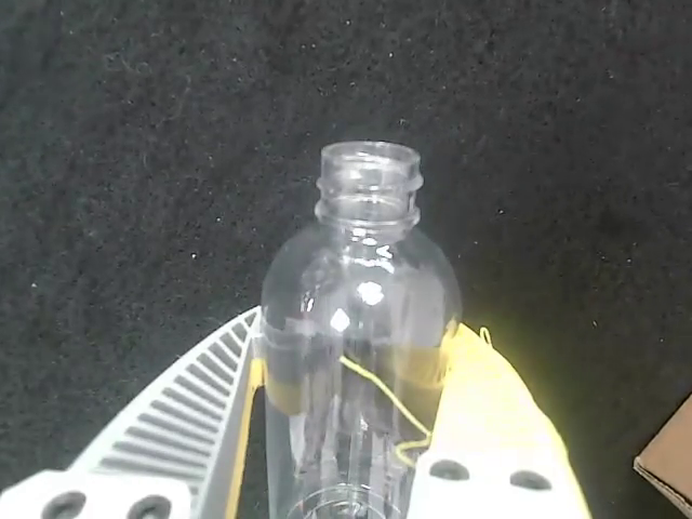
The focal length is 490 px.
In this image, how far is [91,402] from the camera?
0.149 meters

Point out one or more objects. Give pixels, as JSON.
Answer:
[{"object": "bottle", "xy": [357, 324]}]

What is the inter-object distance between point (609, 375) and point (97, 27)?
0.625ft

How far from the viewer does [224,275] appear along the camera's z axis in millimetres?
148

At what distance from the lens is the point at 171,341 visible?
14.9 cm

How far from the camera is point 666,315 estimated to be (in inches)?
6.45

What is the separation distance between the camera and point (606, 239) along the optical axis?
0.159 meters

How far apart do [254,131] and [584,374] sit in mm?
131

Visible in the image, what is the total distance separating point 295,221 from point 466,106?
6.3 cm

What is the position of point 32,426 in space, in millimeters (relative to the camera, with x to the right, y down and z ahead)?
(-90, 52, 148)

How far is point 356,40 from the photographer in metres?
0.145

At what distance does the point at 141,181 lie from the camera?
0.471ft

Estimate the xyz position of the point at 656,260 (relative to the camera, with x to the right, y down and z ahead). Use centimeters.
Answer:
(10.6, 0.2, 16.2)

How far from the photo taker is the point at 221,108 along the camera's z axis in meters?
0.144

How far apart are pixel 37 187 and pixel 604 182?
17.2 centimetres
